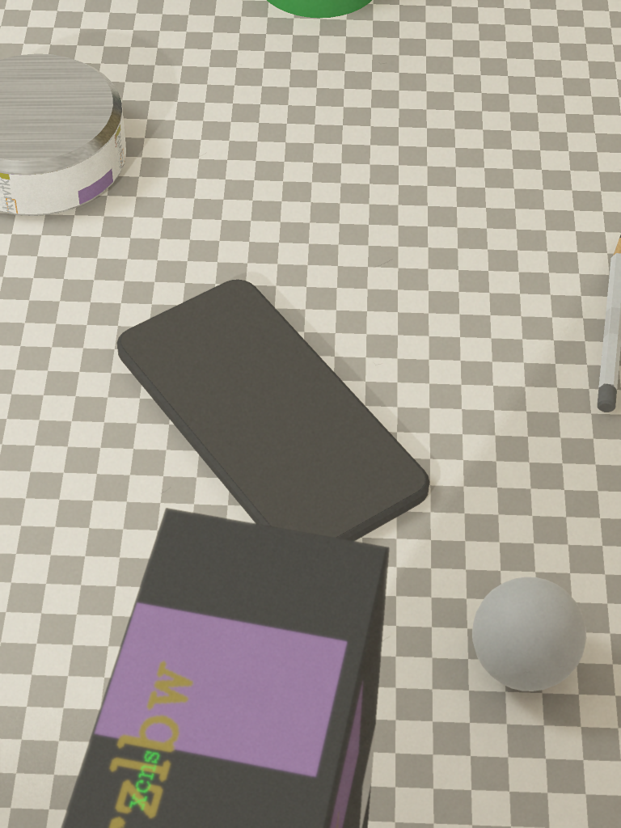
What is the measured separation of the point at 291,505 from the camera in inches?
28.22

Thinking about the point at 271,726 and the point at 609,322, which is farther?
the point at 609,322

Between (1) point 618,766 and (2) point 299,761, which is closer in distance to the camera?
(2) point 299,761

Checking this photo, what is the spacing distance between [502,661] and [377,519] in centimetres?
9.4

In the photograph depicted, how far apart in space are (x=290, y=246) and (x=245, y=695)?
43.0 centimetres

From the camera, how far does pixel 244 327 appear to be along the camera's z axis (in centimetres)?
77.9

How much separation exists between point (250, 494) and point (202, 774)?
319 mm

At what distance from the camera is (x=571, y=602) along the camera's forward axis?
65.4cm

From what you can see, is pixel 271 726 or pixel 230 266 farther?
pixel 230 266

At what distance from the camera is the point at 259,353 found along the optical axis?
0.769 meters

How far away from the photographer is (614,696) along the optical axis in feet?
2.201

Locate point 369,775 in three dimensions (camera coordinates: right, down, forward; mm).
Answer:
(18, 109, 527)

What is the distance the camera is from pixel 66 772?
0.648 meters

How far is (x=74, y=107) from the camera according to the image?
83.1 cm

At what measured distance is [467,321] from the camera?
31.25 inches

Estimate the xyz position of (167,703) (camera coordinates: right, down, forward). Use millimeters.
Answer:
(-34, 69, 417)

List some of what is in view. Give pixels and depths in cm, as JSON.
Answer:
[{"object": "ball", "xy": [529, 634], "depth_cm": 64.2}]

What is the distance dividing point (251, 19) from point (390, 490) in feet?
1.064
